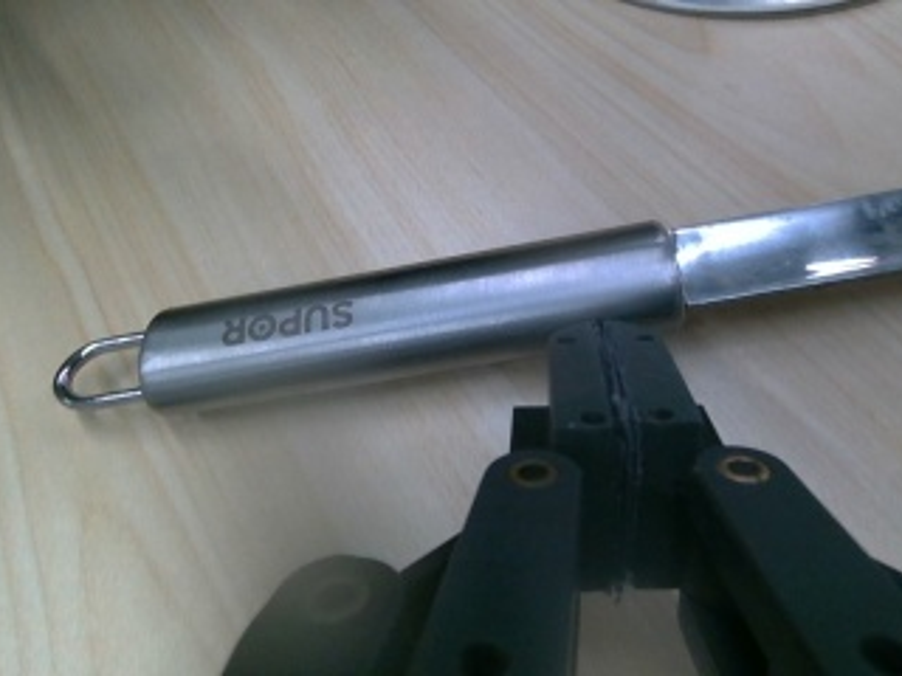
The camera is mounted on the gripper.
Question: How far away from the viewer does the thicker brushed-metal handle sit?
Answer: 11.1 centimetres.

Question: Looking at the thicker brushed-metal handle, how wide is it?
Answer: 2.0 centimetres.

